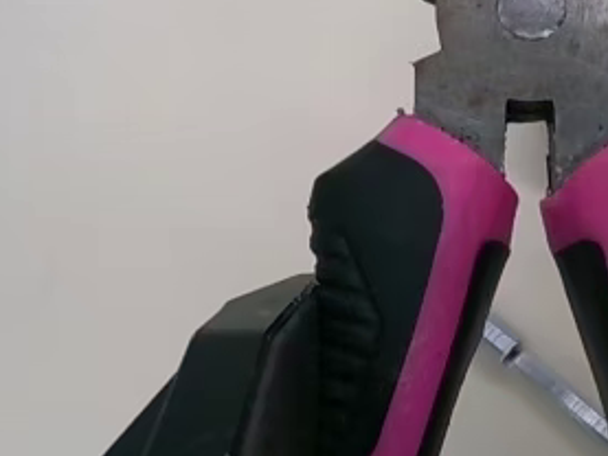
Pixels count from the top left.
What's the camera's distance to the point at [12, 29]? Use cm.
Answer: 28.1
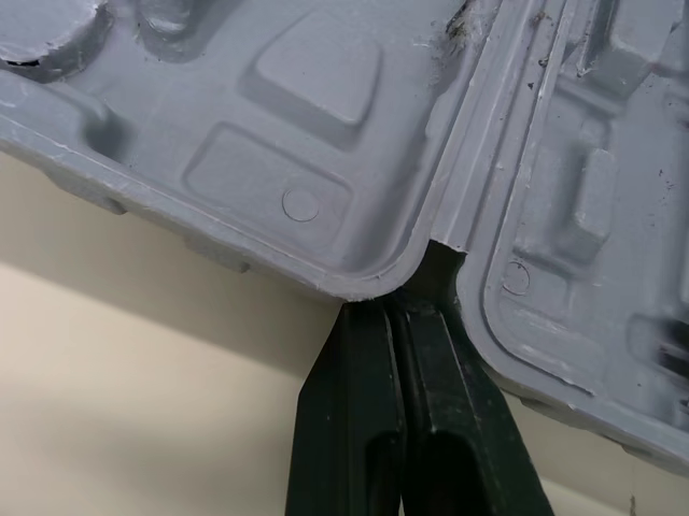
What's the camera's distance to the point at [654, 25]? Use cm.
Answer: 11.7
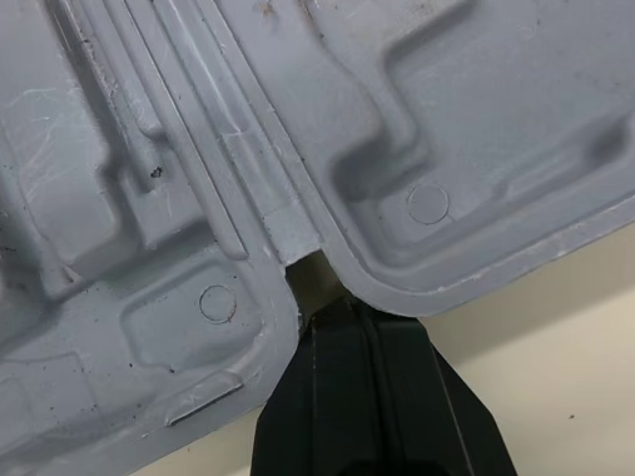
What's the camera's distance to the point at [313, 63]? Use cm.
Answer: 9.5
